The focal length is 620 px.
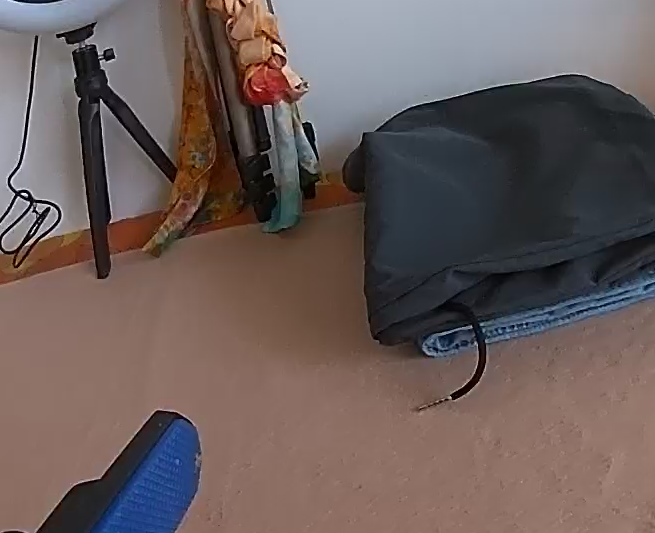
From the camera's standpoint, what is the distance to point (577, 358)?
1.190 ft

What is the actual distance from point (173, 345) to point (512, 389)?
0.817 ft

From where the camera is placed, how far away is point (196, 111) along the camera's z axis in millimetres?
580

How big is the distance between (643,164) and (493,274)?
13.7 centimetres

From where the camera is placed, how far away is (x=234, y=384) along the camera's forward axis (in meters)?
0.410

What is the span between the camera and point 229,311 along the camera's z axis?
18.90 inches

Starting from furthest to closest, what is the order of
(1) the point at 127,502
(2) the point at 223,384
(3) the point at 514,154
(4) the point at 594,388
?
(3) the point at 514,154, (2) the point at 223,384, (4) the point at 594,388, (1) the point at 127,502

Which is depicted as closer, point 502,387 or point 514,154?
point 502,387

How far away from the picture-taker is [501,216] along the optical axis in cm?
39.6

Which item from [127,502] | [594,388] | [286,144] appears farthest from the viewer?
[286,144]

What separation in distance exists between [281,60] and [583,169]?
0.252 m

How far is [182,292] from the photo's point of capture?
51.4 centimetres

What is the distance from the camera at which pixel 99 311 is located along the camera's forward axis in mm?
518

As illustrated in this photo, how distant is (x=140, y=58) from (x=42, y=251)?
9.27 inches

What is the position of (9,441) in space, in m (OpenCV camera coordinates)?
(-0.241, 0.127, 0.405)

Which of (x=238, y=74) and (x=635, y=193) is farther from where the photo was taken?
(x=238, y=74)

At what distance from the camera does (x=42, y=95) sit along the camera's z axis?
0.577 meters

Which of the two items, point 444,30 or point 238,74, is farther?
point 444,30

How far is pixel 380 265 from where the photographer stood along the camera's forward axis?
0.375 metres

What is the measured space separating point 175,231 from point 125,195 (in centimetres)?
10.2

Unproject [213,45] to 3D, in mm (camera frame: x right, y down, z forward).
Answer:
(-106, -191, 520)

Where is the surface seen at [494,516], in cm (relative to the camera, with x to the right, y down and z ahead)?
(7.9, 12.7, 28.7)

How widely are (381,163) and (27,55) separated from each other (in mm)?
399
